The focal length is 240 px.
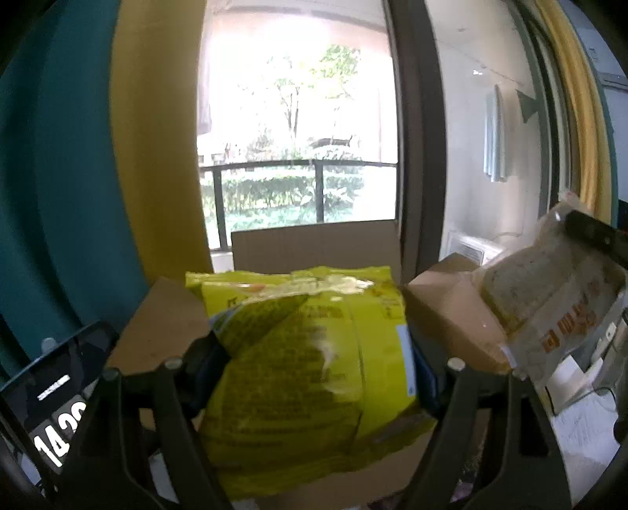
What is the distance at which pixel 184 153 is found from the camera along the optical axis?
0.209 meters

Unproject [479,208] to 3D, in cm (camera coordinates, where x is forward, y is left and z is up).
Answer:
(168.6, -142.4, 39.8)

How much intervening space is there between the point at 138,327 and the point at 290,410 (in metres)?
0.181

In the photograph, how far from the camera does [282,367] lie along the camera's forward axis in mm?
78

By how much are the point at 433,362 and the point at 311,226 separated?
29.3cm

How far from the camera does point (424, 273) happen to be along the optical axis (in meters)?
0.373

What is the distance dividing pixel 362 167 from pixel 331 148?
321 millimetres

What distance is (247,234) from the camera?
334 millimetres

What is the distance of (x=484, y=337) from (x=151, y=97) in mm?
444

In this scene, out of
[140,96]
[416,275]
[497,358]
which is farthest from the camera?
[416,275]

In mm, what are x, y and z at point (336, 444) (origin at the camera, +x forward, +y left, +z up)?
(67, -8, -69)

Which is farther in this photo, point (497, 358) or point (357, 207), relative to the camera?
point (357, 207)

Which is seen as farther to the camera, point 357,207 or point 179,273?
point 357,207

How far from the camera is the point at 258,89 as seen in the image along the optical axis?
1366 millimetres

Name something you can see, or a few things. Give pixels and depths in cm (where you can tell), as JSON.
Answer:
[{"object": "packet", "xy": [550, 298]}, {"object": "clock", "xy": [51, 412]}, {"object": "wide yellow snack bag", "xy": [298, 412], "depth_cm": 6.9}, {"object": "open cardboard box", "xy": [314, 243], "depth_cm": 35.5}]

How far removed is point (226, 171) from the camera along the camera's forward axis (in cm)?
149.7

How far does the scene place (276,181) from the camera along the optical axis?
5.408 feet

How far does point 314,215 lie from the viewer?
183.9cm
